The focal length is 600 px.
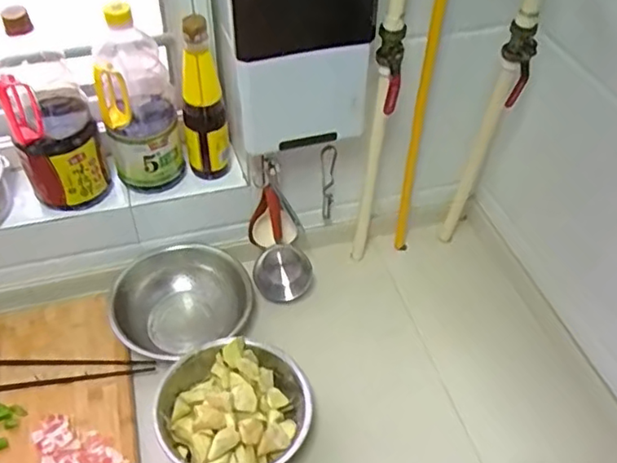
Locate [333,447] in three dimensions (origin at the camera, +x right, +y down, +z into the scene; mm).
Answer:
(48, 412, 1121)

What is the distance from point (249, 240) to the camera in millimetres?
1041

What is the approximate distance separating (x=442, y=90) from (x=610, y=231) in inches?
14.90

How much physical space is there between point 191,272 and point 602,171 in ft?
2.32

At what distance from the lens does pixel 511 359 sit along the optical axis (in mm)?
1116

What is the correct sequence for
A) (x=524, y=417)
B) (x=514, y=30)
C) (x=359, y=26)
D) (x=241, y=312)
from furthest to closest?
1. (x=524, y=417)
2. (x=241, y=312)
3. (x=514, y=30)
4. (x=359, y=26)

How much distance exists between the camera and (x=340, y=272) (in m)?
1.13

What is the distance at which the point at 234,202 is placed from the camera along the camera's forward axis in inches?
38.70

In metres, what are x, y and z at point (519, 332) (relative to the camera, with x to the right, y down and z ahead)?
(0.389, 0.187, 1.116)

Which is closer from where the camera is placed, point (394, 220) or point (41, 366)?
point (41, 366)

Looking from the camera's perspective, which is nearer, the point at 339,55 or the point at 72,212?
the point at 339,55

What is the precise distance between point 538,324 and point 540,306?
0.03m

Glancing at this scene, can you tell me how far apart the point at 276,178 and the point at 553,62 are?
0.45m

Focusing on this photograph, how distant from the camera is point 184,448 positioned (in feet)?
2.65

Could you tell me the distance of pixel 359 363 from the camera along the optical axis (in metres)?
1.15

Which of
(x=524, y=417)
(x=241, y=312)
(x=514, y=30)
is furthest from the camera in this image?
(x=524, y=417)

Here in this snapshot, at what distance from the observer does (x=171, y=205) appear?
0.96m

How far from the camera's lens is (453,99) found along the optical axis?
1006 millimetres

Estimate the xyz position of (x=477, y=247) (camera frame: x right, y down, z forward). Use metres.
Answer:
(0.313, 0.031, 1.129)

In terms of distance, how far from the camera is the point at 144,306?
0.97 meters

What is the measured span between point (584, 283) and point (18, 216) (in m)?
0.97

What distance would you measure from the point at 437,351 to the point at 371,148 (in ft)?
1.48

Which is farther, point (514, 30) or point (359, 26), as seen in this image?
point (514, 30)
